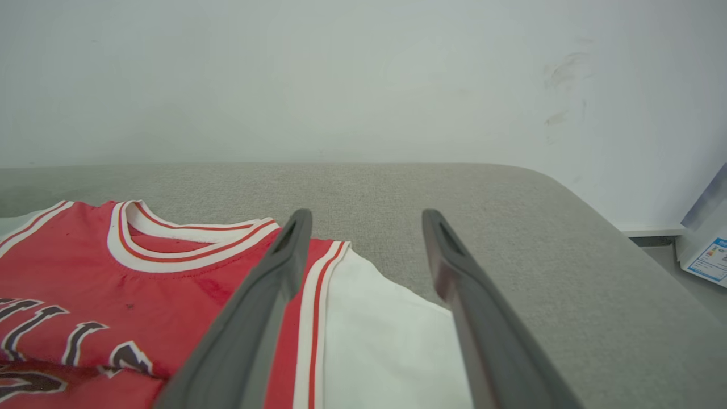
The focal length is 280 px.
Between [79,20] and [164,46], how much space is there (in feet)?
0.471

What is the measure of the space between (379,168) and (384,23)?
254 mm

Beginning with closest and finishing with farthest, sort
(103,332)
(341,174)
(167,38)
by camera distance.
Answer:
1. (103,332)
2. (341,174)
3. (167,38)

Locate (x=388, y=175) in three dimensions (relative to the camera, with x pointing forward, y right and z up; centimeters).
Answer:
(38.3, 3.6, 3.8)

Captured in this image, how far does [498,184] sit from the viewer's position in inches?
14.44

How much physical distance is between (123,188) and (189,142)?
252mm

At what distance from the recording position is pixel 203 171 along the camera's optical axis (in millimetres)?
382

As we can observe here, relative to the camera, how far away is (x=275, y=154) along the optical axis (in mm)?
571

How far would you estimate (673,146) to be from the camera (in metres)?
0.600

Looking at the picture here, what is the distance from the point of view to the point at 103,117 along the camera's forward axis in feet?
1.700

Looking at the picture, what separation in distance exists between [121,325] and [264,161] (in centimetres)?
44.8

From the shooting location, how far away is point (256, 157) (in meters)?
0.572

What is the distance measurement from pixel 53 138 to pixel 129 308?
63.2 cm

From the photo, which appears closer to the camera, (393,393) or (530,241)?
(393,393)

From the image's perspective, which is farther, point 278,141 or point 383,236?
point 278,141

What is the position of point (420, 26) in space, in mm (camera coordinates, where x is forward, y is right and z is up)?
(460, 96, 296)

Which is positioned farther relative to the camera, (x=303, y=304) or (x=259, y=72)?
(x=259, y=72)

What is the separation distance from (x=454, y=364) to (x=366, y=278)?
83mm

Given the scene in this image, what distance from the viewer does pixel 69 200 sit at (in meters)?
0.304

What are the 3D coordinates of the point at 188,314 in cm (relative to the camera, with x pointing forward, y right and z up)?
(18.3, -11.7, -7.6)

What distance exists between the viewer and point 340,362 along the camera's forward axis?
17.2cm

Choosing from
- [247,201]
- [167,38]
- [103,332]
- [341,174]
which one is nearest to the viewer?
[103,332]

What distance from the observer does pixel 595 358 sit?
7.11 inches
